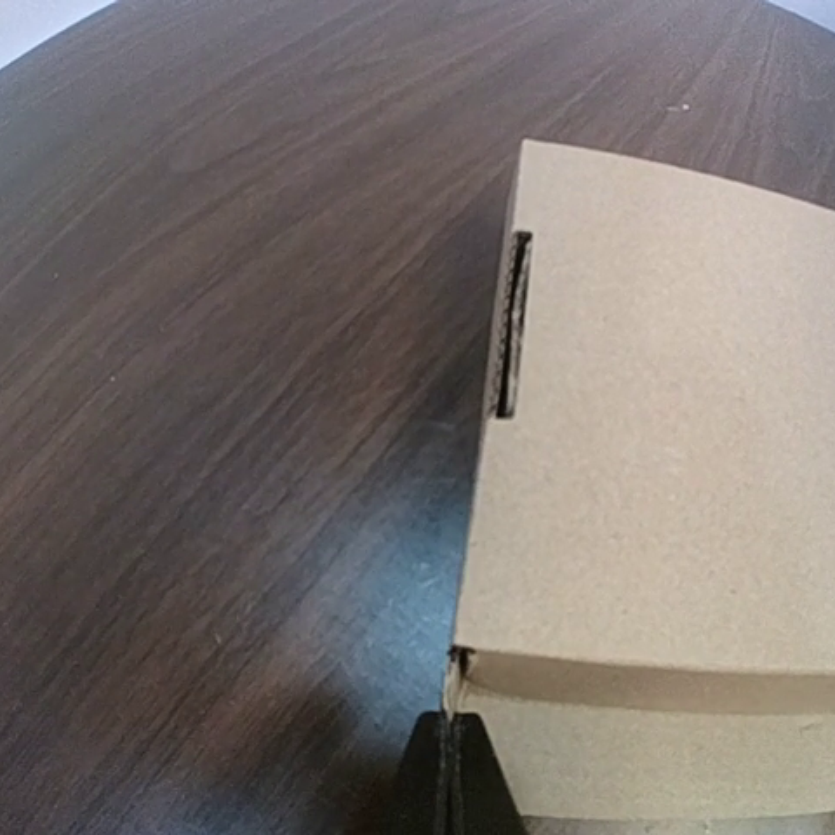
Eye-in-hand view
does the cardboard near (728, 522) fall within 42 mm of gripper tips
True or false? False
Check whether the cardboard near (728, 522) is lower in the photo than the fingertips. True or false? False
